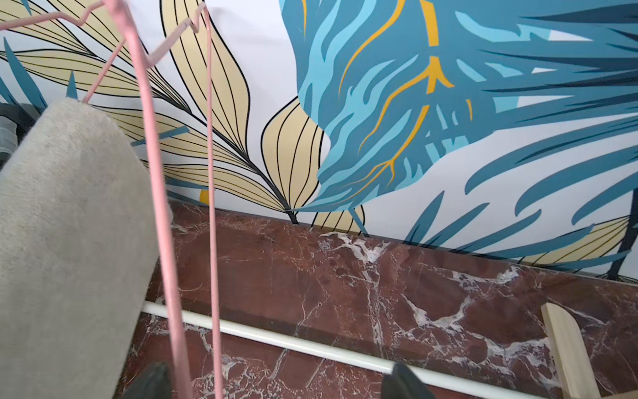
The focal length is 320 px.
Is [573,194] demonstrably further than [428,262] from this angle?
No

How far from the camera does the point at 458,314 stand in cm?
43.3

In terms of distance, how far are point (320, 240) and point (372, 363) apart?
17.1cm

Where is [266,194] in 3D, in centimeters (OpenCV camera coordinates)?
(-8.3, -0.8, 47.5)

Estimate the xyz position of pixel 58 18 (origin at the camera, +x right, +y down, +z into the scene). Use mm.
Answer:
(-287, -187, 313)

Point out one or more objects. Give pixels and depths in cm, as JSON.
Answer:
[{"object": "scarf", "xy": [15, 286], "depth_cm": 18.6}]

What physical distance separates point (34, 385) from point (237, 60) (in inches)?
12.44

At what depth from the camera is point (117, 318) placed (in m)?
0.295

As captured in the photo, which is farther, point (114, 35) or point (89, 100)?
point (89, 100)

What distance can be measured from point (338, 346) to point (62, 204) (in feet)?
1.066

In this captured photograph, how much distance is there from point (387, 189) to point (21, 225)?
38.0 centimetres

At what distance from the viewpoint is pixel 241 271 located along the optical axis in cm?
44.3

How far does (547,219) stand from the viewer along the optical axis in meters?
0.437

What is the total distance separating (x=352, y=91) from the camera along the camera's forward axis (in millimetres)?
342

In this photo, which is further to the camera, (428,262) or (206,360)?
(428,262)

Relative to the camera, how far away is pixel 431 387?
0.382m

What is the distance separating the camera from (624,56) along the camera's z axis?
29.6 cm

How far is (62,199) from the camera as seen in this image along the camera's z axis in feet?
0.719
